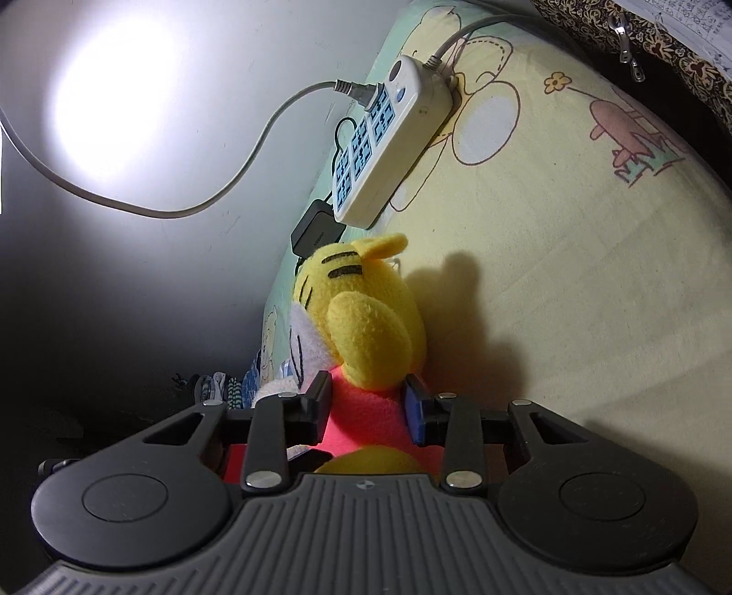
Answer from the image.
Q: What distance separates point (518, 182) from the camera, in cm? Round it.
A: 16 centimetres
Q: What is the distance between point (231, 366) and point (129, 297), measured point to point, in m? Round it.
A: 0.47 metres
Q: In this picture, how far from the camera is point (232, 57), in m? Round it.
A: 0.37 metres
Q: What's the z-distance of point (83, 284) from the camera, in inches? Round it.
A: 27 inches
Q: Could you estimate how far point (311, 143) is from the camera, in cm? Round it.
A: 52 centimetres
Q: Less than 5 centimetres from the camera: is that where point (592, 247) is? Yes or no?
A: no
